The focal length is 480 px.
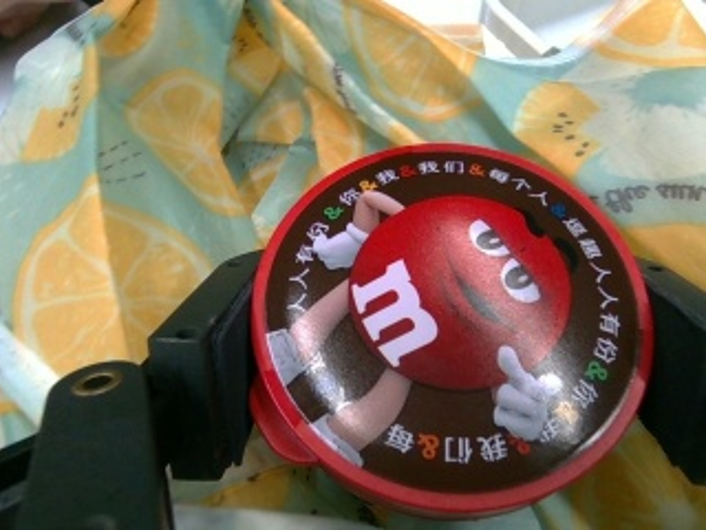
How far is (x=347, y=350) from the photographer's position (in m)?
0.06

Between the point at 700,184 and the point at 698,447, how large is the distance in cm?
4.9

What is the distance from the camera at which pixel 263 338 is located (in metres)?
0.07

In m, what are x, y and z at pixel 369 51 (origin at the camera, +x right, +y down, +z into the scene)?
(0.005, -0.057, 0.129)

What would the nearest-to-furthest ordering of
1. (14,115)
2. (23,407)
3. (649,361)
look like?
(649,361) → (23,407) → (14,115)

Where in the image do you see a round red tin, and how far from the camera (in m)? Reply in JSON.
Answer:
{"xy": [451, 330], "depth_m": 0.064}

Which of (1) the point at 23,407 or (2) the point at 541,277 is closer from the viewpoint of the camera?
(2) the point at 541,277

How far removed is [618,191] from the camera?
90 millimetres

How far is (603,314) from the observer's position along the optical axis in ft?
0.21

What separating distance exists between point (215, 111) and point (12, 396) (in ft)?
0.33

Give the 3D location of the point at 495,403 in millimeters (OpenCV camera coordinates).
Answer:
(18, 17, 59)

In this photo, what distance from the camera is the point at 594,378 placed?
0.06m

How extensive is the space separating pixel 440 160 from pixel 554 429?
44 mm

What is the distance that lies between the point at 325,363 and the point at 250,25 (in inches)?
5.35

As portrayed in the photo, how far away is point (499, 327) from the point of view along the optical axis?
0.06 meters

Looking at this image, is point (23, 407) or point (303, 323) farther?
point (23, 407)

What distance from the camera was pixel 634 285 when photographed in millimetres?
65

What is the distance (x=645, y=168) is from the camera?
3.52 inches
